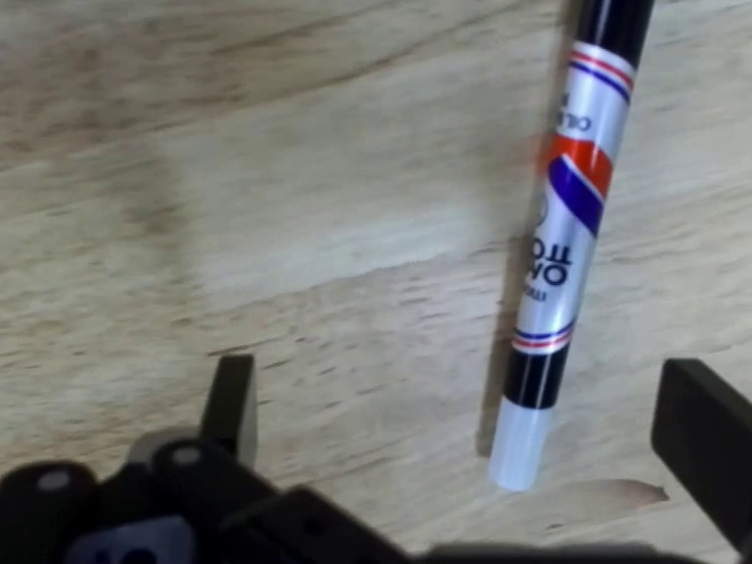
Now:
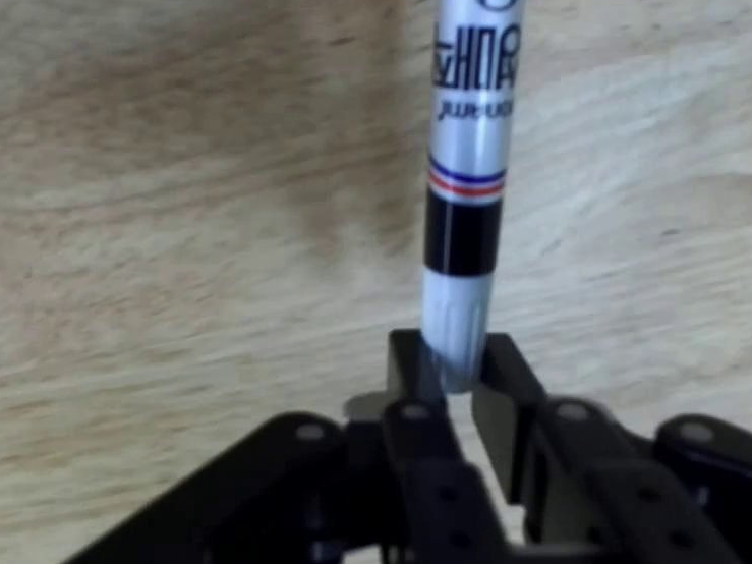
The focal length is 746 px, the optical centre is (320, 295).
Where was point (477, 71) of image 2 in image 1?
moved
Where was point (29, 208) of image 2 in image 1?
out of view
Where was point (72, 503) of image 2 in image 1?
out of view
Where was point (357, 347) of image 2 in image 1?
out of view
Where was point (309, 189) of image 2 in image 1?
hidden
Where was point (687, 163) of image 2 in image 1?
[562, 474]
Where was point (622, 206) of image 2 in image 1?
[511, 509]
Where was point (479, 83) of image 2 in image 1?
moved
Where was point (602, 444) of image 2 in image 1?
on the gripper
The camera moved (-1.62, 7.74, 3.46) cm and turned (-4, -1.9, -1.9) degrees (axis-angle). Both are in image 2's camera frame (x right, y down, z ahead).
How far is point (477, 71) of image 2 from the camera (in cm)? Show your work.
Match in image 1: it moved, so can't triangulate
Depth by eye ≈ 13.1 cm
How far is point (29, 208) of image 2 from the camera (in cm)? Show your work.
Match in image 1: out of view, so can't triangulate
Depth by eye ≈ 19.7 cm
